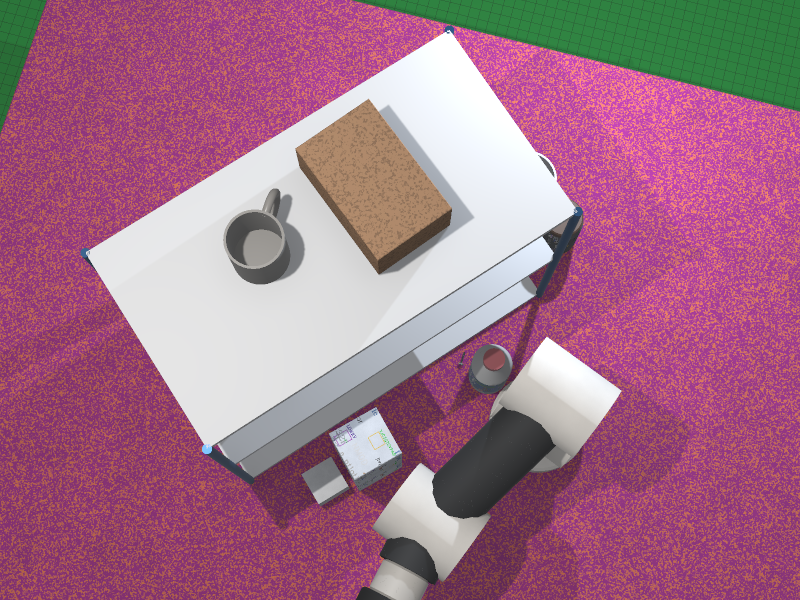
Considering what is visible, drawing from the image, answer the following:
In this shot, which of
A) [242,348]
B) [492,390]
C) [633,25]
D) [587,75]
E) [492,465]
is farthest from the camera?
[633,25]

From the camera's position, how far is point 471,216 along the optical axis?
5.041 ft

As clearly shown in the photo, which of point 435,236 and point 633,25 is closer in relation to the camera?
point 435,236

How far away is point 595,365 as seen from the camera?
1947 millimetres

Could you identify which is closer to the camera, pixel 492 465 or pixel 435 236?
pixel 435 236

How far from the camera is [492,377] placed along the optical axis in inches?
72.14

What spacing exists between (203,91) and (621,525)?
2.973 ft

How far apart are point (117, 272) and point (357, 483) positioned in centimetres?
46.3

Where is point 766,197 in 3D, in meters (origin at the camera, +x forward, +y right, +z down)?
(2.002, 0.555, -0.155)

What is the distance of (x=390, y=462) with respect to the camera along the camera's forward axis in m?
1.752

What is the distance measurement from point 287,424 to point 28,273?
534 millimetres

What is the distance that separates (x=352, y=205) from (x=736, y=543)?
2.690 feet

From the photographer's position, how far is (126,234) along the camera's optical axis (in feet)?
5.026

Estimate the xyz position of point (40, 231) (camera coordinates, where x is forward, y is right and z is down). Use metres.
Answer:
(1.991, -0.541, -0.103)

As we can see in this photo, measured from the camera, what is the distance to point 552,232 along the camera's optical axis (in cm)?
188.3

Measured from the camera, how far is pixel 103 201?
200.1 centimetres

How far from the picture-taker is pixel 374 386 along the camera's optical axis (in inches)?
75.95

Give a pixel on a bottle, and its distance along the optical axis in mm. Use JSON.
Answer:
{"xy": [490, 369], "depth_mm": 1808}
